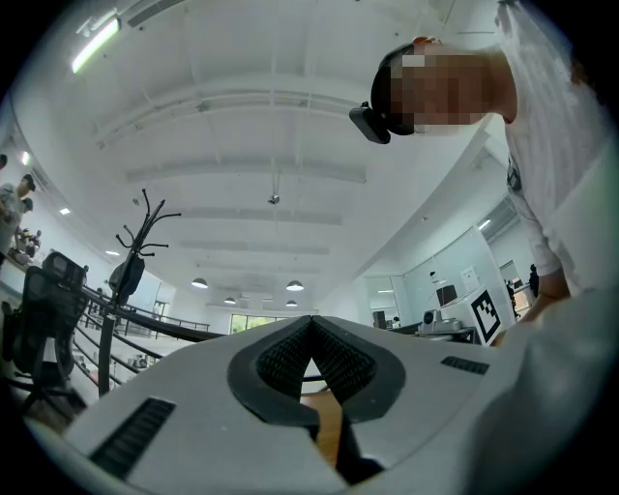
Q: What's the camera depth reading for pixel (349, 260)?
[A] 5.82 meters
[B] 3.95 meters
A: B
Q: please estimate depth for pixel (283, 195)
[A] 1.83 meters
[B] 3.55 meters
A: B
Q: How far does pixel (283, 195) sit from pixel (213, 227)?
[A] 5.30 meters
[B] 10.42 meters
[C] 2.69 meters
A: C
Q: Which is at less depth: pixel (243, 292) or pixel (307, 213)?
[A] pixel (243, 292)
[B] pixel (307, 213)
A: B
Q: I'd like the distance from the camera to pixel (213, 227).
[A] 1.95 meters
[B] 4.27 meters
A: B
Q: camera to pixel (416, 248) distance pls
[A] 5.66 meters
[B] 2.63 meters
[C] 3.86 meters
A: C
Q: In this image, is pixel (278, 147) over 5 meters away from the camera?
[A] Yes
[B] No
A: B
